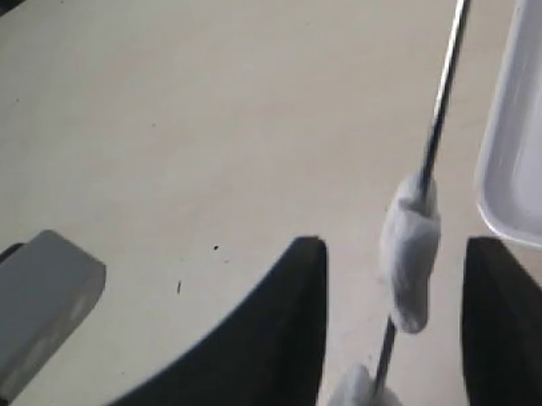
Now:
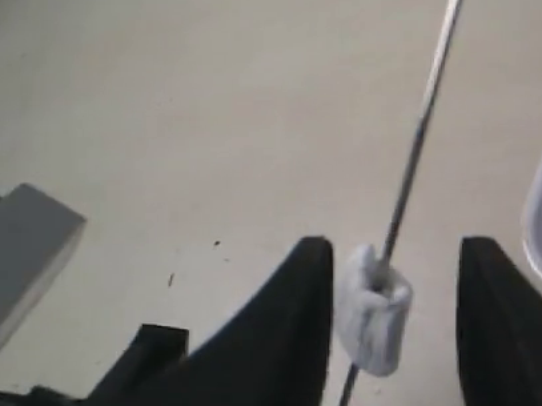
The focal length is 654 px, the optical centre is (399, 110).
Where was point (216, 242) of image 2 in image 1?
[215, 247]
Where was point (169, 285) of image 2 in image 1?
[178, 292]
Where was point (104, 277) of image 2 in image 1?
[119, 292]
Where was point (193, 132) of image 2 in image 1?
[182, 147]
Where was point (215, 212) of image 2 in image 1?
[210, 217]
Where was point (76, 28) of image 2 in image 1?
[64, 65]
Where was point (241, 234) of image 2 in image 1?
[235, 234]
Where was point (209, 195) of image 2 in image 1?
[203, 202]
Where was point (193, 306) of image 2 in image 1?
[201, 308]
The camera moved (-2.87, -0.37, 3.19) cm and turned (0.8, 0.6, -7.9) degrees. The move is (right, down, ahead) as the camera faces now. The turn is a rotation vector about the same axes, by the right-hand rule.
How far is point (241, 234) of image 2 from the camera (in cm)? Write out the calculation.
In image 1: (235, 234)
Lens distortion: small
With the camera's turn undone = (235, 234) rotated by (-0.8, -0.6, 7.9) degrees = (211, 219)
Disparity in x = 211 − 241 = -30 px
Pixels from centre = 211 − 399 = -188 px
Depth = (focal length × move right − pixels from centre × move ahead) / disparity = (654 × (-2.87) − (-188) × 3.19) / (-30) = (-1876.98 − (-599.72)) / (-30) = -1277.26 / (-30) = 42.6 cm
